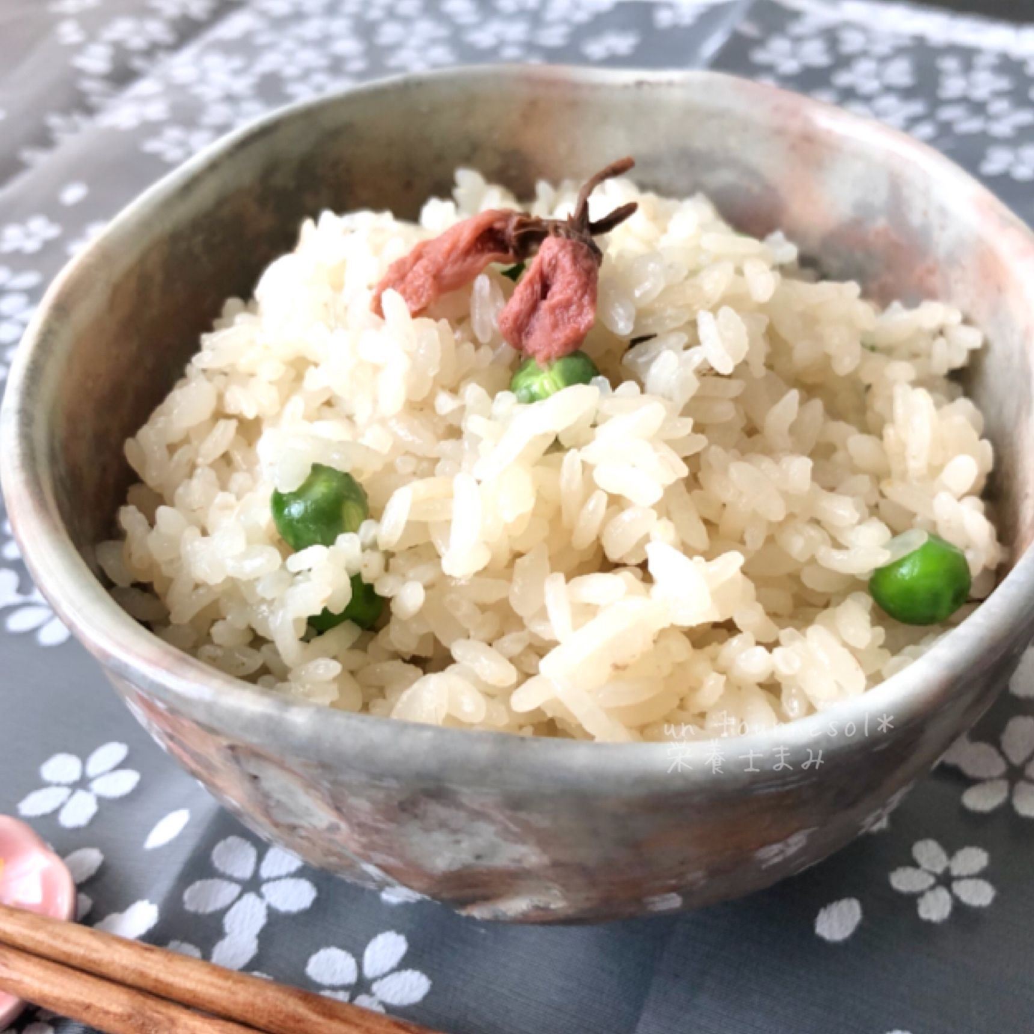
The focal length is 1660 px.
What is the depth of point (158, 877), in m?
0.178
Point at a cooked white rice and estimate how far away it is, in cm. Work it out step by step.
Location: (564, 493)
Endpoints: (129, 499), (986, 469)
Size in the image = sqrt((986 - 129)**2 + (499 - 469)**2) = 858 px
Actual size ~ 8.7 cm
Distance from the camera = focal length * actual size / size in the image = 1660 * 8.7 / 858 = 16.8 cm
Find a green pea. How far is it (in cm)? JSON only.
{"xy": [320, 508], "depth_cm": 16.3}
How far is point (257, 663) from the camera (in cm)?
16.7
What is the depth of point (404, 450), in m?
0.172
